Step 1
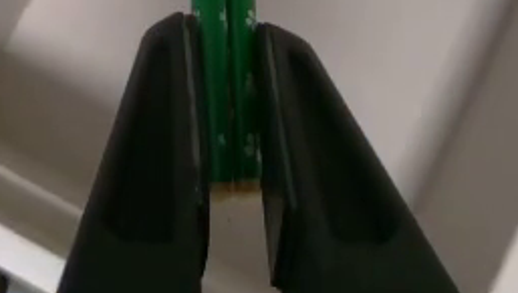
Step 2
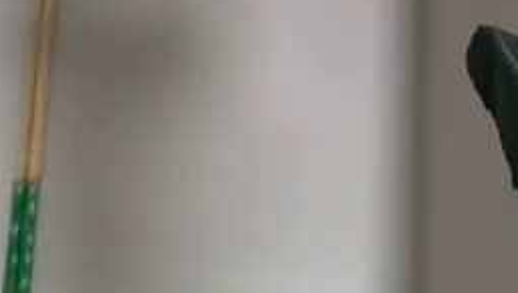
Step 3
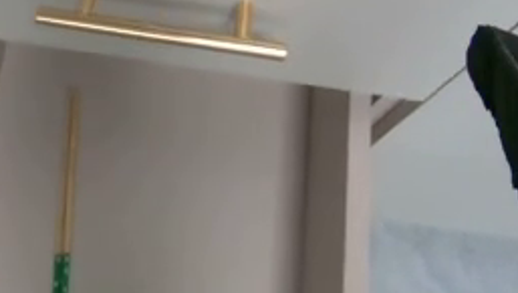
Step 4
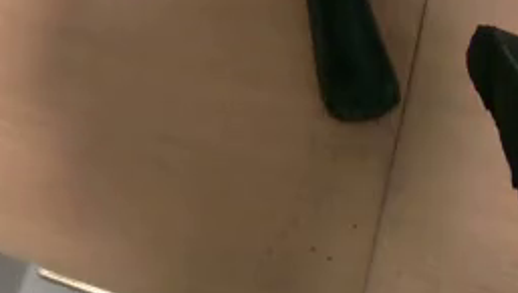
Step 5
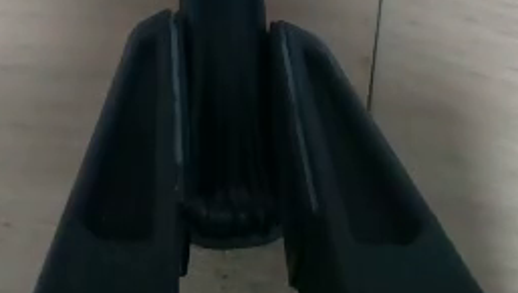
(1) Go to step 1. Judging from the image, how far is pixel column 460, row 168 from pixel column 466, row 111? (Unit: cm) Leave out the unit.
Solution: 5.1
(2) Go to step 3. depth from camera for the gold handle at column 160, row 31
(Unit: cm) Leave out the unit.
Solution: 38.9
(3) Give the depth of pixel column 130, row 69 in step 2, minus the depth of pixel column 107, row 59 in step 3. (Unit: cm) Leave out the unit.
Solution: -26.9
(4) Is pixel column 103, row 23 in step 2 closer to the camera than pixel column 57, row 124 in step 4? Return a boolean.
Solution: false
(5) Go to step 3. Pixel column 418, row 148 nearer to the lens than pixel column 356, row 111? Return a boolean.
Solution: false
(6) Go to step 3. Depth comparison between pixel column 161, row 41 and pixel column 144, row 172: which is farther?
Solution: pixel column 144, row 172
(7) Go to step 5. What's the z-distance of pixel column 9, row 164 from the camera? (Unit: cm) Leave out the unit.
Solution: 14.5
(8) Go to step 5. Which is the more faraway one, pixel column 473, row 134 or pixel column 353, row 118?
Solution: pixel column 473, row 134
